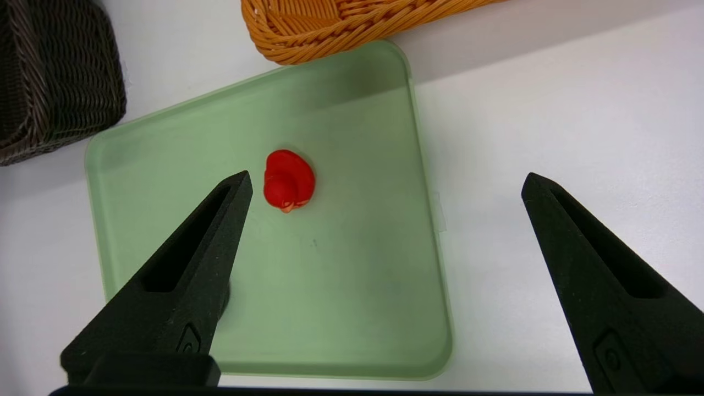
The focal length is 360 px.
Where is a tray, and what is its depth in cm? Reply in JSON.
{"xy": [330, 308], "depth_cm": 31.5}
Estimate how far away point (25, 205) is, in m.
0.482
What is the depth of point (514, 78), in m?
0.256
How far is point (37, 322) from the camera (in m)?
0.479
